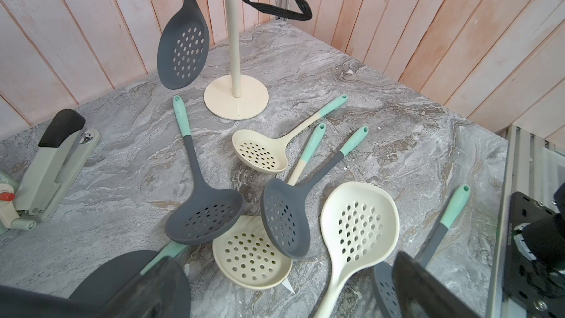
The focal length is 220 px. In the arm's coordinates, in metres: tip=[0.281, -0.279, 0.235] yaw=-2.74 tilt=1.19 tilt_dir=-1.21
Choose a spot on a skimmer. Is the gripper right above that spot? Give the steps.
Skimmer: at (184, 51)
Where the gripper would land: (268, 315)
Offset right in the image: about -0.127 m
Offset up in the image: about 0.243 m
Image right, in the arm's axes = (cos(yaw), sin(yaw)) = (cos(-2.74), sin(-2.74)) = (-0.920, -0.391)
Image up, in the arm's axes = (-sin(yaw), cos(yaw)) = (0.391, -0.920)
Move = offset right * image right + offset up * image up = -0.127 * (-0.920, -0.391) + 0.243 * (0.391, -0.920) = (0.212, -0.174) m
Goal = tip + move = (0.281, -0.279) + (0.212, -0.174) = (0.493, -0.453) m
Length of the move = sqrt(0.212^2 + (-0.174)^2) = 0.274 m
Lined up (within 0.02 m)? 0.274 >= 0.02, so no
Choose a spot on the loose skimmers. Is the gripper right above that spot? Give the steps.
Loose skimmers: at (358, 196)
Where the gripper would land: (268, 315)
Offset right in the image: about 0.127 m
Offset up in the image: about 0.131 m
Image right, in the arm's axes = (cos(yaw), sin(yaw)) = (cos(-2.74), sin(-2.74)) = (-0.920, -0.391)
Image up, in the arm's axes = (-sin(yaw), cos(yaw)) = (0.391, -0.920)
Move = offset right * image right + offset up * image up = 0.127 * (-0.920, -0.391) + 0.131 * (0.391, -0.920) = (-0.066, -0.170) m
Goal = tip + move = (0.281, -0.279) + (-0.066, -0.170) = (0.215, -0.449) m
Length of the move = sqrt((-0.066)^2 + (-0.170)^2) = 0.182 m
Lined up (within 0.02 m)? 0.182 >= 0.02, so no
